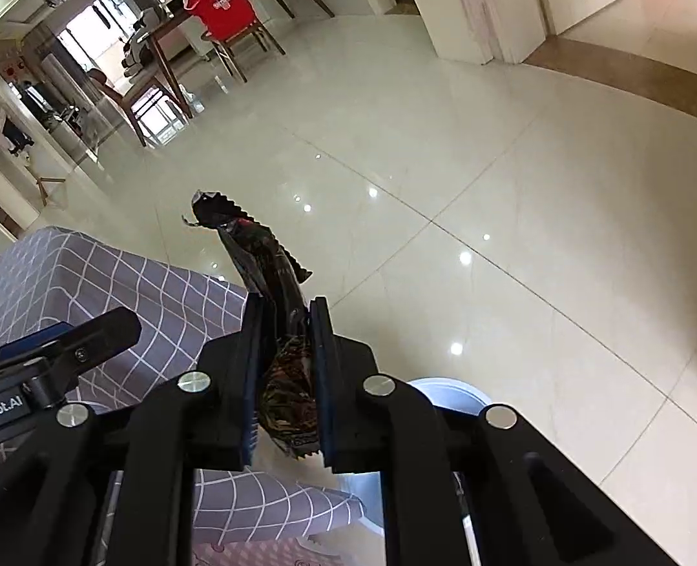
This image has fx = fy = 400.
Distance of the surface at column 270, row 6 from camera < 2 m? no
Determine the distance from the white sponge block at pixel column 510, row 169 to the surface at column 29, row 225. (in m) I'd need a view that shows the white sponge block, and this one doesn't.
